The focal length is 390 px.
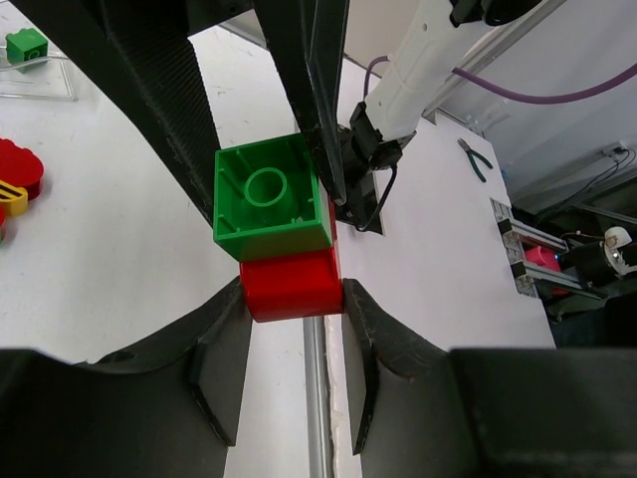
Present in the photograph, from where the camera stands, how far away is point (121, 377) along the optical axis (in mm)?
48

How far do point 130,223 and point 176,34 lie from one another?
333 mm

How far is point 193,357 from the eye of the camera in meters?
0.077

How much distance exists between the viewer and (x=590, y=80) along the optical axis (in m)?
0.968

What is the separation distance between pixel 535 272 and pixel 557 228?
244.8 centimetres

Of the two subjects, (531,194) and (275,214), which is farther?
(531,194)

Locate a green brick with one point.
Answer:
(271, 198)

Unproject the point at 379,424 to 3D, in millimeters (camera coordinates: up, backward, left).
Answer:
(-30, -65, -11)

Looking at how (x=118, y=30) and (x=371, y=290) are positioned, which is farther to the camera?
(x=371, y=290)

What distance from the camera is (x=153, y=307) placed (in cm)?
39.8

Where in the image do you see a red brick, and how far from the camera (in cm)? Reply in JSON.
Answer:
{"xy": [292, 286], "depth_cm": 12.6}

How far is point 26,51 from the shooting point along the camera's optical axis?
0.399 metres

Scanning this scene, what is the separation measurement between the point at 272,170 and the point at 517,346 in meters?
0.773

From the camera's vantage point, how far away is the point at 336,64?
4.97 inches

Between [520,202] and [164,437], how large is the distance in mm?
3125

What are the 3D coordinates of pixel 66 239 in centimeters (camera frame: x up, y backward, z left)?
(0.3, -37.8, 23.9)

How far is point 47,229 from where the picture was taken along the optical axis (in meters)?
0.372

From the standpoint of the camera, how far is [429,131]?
89.3 cm

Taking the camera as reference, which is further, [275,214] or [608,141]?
[608,141]
